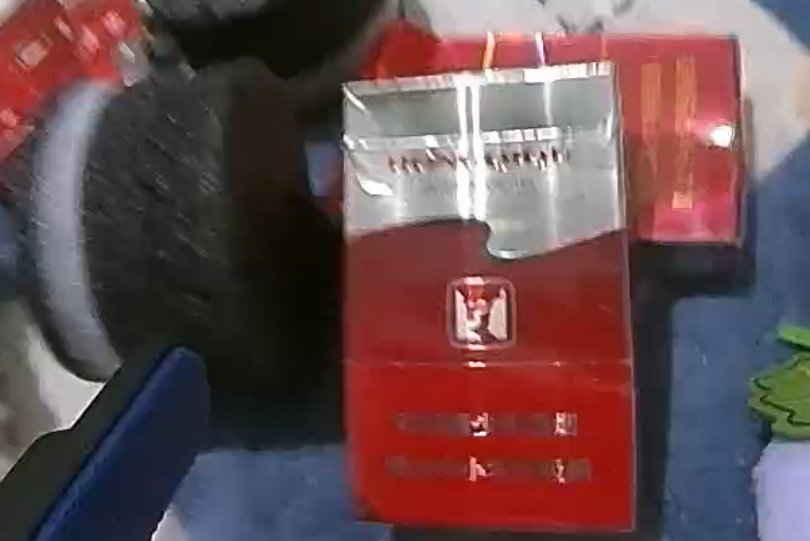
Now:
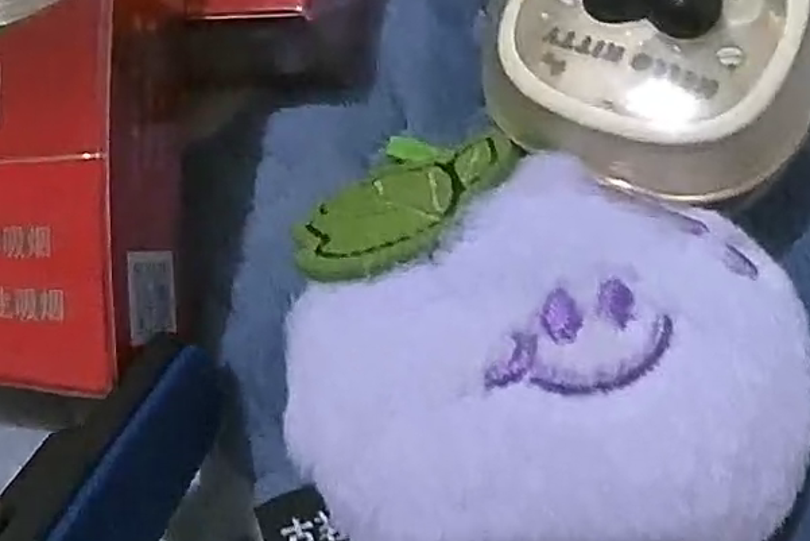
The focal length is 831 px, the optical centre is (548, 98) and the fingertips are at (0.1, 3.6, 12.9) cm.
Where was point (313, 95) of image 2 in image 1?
[706, 289]
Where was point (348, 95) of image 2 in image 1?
[736, 290]
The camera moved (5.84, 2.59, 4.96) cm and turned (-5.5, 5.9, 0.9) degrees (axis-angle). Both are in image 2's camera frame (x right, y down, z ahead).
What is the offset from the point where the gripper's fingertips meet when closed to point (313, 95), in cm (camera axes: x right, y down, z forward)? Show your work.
Same point in image 1: (706, 289)
Lens distortion: small
Corrected for the turn = (706, 289) rotated by (5.5, -5.9, -0.9) degrees = (619, 203)
Disparity in x = 619 - 313 = 306 px
Pixels from centre = 619 - 548 = 71 px
Depth = (focal length * move right - pixels from centre * move ahead) / disparity = (831 * 5.84 - 71 * 4.96) / 306 = (4853.04 - 352.16) / 306 = 4500.88 / 306 = 14.7 cm
Right of the camera: about -4.3 cm
Down from the camera: about -0.1 cm
From the fingertips = (right, down, depth) - fingertips = (-4.3, -0.1, 14.7) - (0.1, 3.6, 12.9) = (-4.4, -3.7, 1.8) cm
Between the fingers? no
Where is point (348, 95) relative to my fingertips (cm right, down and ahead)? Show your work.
Same point in image 1: (736, 290)
Lens distortion: small
Corrected for the turn = (736, 290) rotated by (5.5, -5.9, -0.9) degrees = (648, 203)
Disparity in x = 648 - 348 = 300 px
Pixels from centre = 648 - 548 = 100 px
Depth = (focal length * move right - pixels from centre * move ahead) / disparity = (831 * 5.84 - 100 * 4.96) / 300 = (4853.04 - 496) / 300 = 4357.04 / 300 = 14.5 cm
Right of the camera = (x - centre x) * depth / focal length = (348 - 548) * 14.5 / 831 = -3.5 cm
Down from the camera = (y - centre y) * depth / focal length = (95 - 98) * 14.5 / 831 = -0.1 cm
From the fingertips = (right, down, depth) - fingertips = (-3.5, -0.1, 14.5) - (0.1, 3.6, 12.9) = (-3.6, -3.7, 1.6) cm
Between the fingers? no
